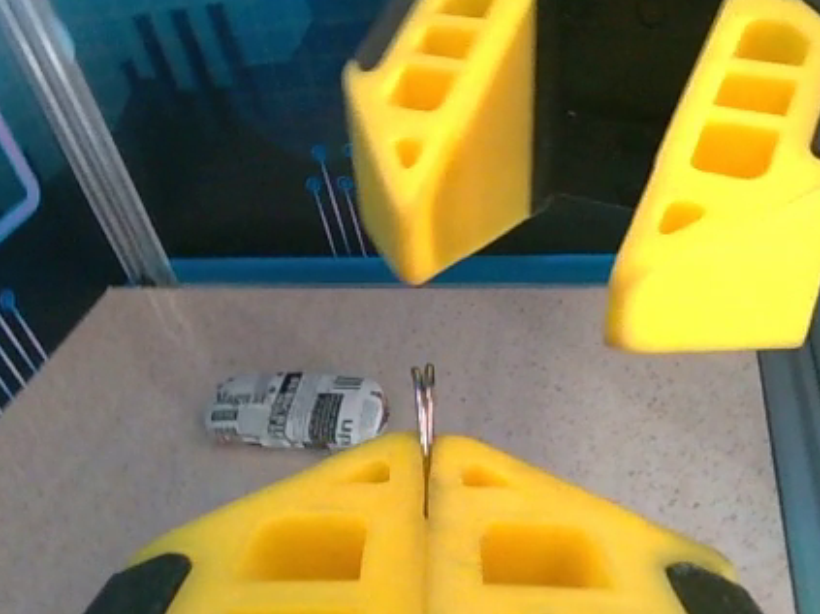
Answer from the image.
open gripper how much for the grey-and-black patterned cylinder at (293, 409) in centimetres? Return JSON.
Answer:
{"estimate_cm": 6.4}
Camera distance of the grey-and-black patterned cylinder at (293, 409) in centimetres? Return JSON.
Answer:
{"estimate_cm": 61.5}
